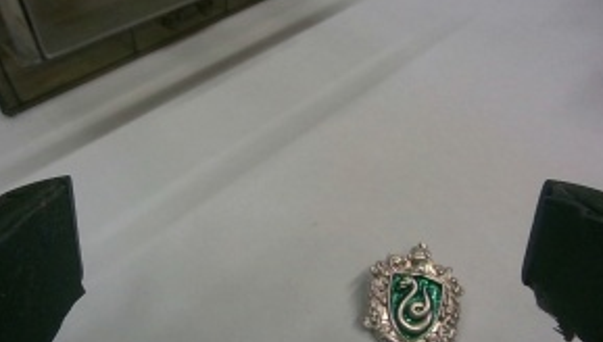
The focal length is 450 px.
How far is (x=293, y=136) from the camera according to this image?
23.3cm

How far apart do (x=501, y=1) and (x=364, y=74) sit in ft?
0.48

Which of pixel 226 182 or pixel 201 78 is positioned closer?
pixel 226 182

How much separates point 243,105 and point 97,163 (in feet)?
0.27

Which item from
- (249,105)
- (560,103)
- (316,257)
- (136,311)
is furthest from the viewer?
(560,103)

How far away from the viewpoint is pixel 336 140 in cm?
23.4

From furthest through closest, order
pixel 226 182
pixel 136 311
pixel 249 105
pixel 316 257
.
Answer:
pixel 249 105 > pixel 226 182 > pixel 316 257 > pixel 136 311

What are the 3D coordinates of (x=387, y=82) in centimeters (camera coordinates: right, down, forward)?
(4.9, -5.2, 27.0)

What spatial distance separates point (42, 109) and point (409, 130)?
0.20 m

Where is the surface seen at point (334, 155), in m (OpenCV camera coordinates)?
(0.016, -0.008, 0.227)

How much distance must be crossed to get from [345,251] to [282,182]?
4.5 cm

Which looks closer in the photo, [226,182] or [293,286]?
[293,286]

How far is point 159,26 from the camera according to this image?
0.27 meters

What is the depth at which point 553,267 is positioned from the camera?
86mm

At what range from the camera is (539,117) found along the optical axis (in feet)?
0.85

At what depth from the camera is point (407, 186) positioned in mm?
217

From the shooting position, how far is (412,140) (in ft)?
0.78

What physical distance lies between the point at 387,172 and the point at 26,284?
0.18 m

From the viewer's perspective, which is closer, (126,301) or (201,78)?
(126,301)

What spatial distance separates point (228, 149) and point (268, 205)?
4.0 cm

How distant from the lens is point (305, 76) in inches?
10.57

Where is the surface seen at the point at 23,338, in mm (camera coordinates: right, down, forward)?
(-44, 26, 67)

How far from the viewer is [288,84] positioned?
0.26 metres
